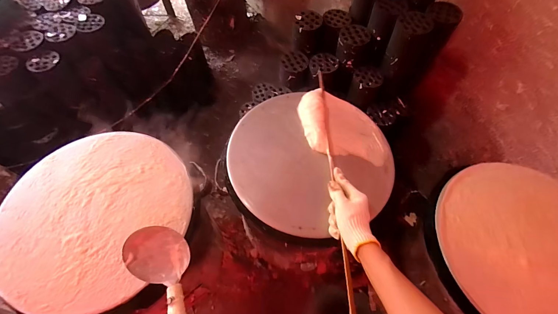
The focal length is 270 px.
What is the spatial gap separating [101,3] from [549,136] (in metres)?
1.678

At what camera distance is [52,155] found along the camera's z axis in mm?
616

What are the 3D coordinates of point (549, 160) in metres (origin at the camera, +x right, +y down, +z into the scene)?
(0.928, 0.011, 0.932)

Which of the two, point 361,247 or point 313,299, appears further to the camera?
point 313,299

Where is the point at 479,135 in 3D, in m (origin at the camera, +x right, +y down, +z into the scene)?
(0.815, -0.087, 1.101)

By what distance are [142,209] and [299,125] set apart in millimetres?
388

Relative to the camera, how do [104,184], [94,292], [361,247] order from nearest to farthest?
[361,247] → [94,292] → [104,184]

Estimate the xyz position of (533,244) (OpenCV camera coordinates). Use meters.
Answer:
(0.497, 0.170, 0.529)

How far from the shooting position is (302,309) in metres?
1.235

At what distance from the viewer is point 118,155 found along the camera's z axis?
0.613 metres

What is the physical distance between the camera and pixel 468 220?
0.564 meters

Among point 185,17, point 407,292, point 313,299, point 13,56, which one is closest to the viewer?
point 407,292

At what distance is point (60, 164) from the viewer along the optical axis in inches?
23.73

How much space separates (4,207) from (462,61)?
141.6 cm

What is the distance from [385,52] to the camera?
0.861 meters

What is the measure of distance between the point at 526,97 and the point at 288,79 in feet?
2.598

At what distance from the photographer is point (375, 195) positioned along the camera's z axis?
56.0 cm

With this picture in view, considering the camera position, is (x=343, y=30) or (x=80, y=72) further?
(x=80, y=72)

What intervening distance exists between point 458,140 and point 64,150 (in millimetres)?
1407

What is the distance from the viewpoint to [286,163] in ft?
2.029

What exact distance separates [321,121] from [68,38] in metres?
0.966

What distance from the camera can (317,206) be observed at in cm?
55.6

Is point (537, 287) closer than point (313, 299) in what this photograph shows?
Yes
